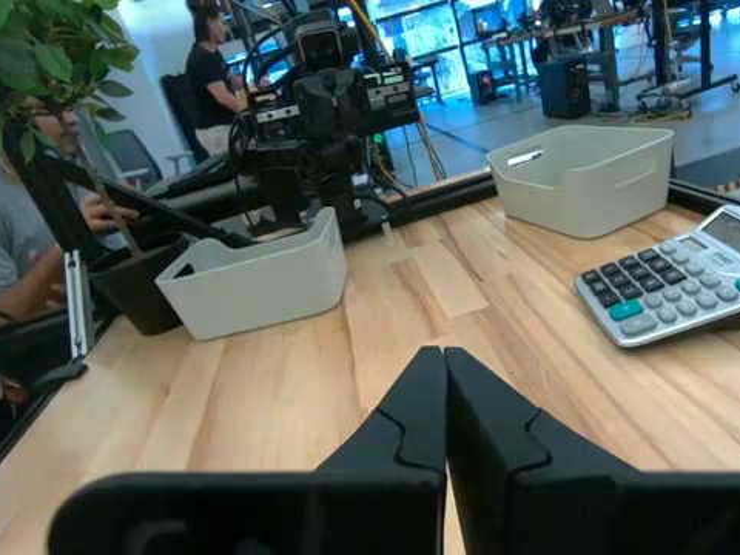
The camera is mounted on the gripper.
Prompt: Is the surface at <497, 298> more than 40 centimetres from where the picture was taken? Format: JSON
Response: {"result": true}

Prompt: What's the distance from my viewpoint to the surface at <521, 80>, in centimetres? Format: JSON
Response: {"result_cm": 467.8}

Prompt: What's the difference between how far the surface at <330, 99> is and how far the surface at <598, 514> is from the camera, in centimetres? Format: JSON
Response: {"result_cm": 47.9}

